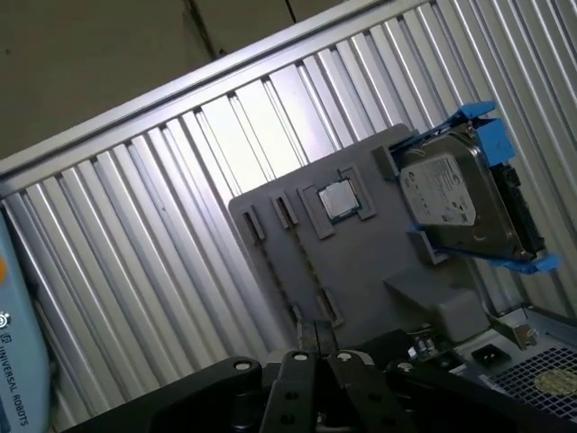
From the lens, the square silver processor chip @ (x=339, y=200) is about 0.359 meters away.
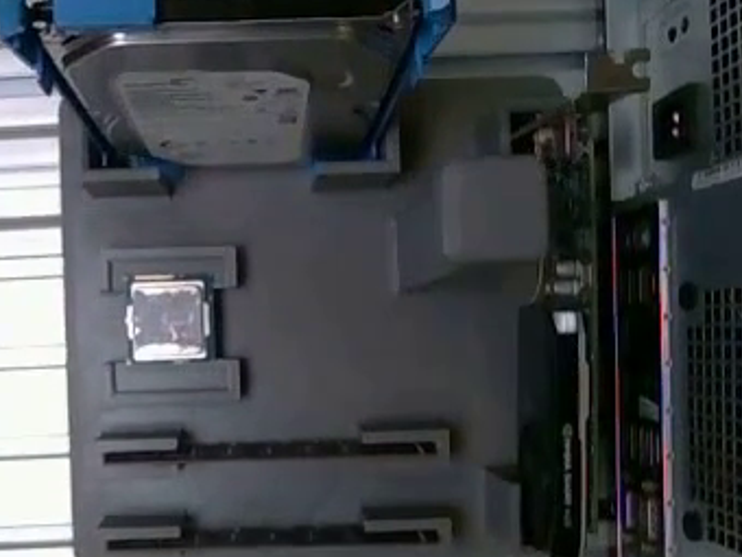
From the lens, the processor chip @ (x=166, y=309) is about 0.355 meters away.
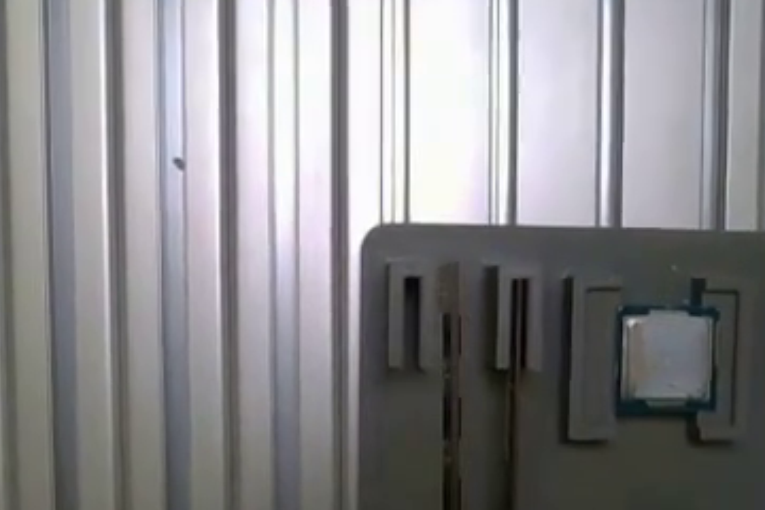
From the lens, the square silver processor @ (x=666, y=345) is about 0.289 meters away.
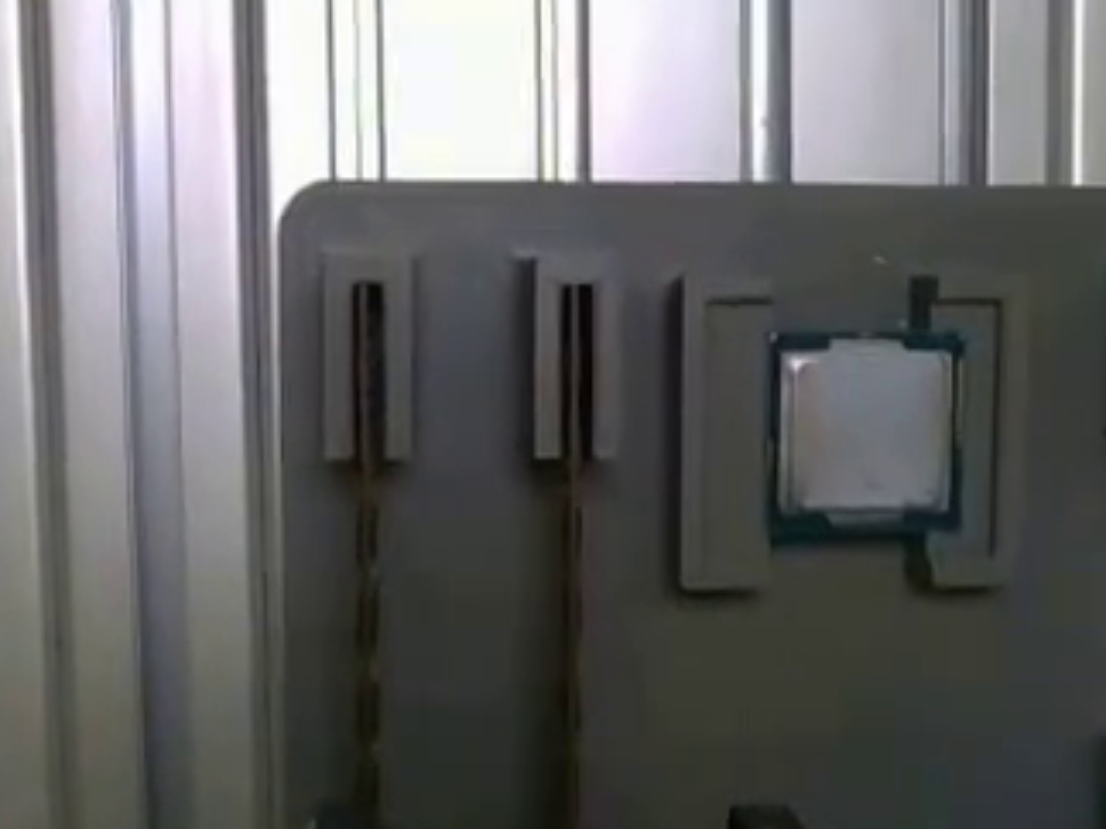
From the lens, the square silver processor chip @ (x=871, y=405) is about 0.245 meters away.
